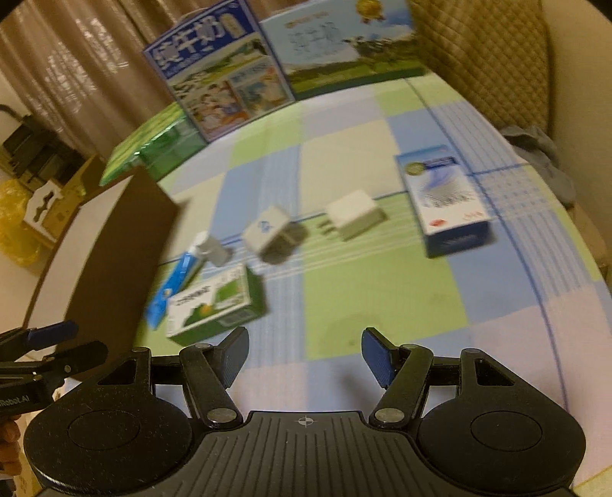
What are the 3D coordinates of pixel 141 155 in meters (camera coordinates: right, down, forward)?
(-0.368, -0.240, 0.525)

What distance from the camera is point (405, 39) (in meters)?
0.389

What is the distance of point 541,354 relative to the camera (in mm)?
171

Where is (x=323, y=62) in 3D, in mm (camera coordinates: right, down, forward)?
(32, -394, 460)

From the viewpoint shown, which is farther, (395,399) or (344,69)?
(344,69)

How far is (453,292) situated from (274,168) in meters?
0.327

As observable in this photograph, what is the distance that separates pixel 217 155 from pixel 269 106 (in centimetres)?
15.4

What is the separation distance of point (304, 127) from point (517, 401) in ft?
1.679

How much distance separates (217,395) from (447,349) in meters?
0.207

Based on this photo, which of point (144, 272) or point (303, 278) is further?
point (144, 272)

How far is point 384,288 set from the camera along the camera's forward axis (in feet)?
0.872

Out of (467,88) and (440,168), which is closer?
(440,168)

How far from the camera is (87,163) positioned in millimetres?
1001

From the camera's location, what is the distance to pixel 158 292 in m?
0.376

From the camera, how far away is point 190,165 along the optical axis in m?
0.568

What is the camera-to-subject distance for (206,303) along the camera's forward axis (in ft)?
0.976

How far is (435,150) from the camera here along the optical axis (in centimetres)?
28.0

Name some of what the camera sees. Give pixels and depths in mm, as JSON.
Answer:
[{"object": "green-and-white box", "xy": [216, 306], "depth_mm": 290}, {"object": "small white bottle", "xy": [212, 249], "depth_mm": 346}, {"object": "blue-and-white box", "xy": [448, 201], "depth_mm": 241}, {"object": "blue tube", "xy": [172, 285], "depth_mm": 367}]
